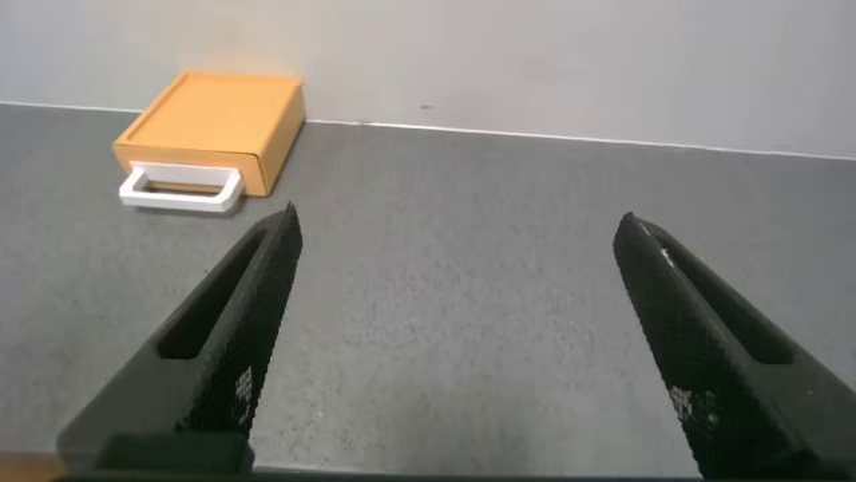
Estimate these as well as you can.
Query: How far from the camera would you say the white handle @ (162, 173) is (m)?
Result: 0.585 m.
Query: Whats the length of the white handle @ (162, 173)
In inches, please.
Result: 6.0 in.
